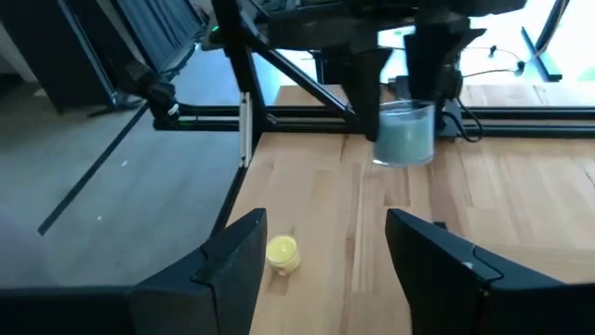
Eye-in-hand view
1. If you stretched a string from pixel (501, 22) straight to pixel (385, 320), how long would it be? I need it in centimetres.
306.2 centimetres
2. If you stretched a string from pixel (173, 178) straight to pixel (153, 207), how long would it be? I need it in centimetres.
21.9 centimetres
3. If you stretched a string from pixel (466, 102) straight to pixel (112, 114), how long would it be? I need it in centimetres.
258.5 centimetres
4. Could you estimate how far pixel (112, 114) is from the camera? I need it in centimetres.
240.1 centimetres
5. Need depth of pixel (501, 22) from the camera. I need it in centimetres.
257.1 centimetres
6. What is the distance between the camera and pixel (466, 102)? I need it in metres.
0.660 metres
